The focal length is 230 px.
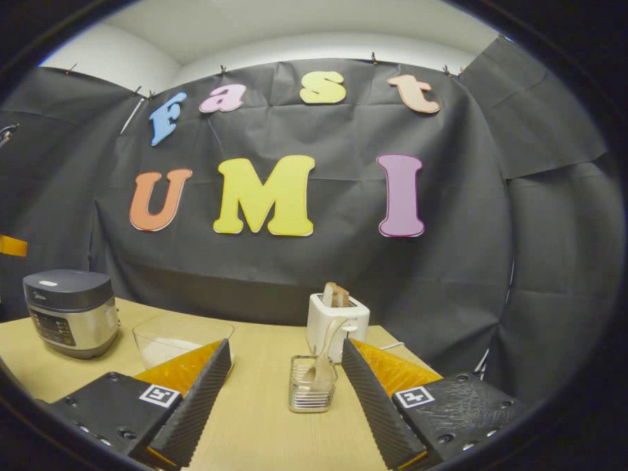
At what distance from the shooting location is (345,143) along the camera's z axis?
28.90 inches

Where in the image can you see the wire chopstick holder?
(311, 385)

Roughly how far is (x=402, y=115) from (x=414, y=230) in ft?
1.61

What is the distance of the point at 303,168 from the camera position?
73.5cm

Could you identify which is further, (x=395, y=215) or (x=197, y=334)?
(x=395, y=215)

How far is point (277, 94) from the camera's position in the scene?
0.81 metres

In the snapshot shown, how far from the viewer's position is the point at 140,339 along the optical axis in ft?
0.99

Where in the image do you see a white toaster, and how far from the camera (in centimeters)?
(321, 315), 49.1 centimeters

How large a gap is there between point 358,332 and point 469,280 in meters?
0.46

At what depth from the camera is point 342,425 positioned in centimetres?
24.1

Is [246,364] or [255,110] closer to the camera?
[246,364]

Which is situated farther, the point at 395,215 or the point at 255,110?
the point at 255,110

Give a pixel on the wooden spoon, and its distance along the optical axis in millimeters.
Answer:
(325,350), 351 millimeters

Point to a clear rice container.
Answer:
[176,338]

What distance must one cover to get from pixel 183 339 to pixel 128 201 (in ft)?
2.52

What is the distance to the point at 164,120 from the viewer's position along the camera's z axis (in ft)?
2.85

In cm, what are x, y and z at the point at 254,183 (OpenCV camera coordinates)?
(-19.6, -20.5, 75.3)

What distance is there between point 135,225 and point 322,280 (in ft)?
2.67

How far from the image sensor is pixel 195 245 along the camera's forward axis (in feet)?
2.44

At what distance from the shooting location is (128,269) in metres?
0.75

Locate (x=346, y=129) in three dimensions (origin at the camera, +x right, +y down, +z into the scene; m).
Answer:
(0.129, -0.436, 0.747)
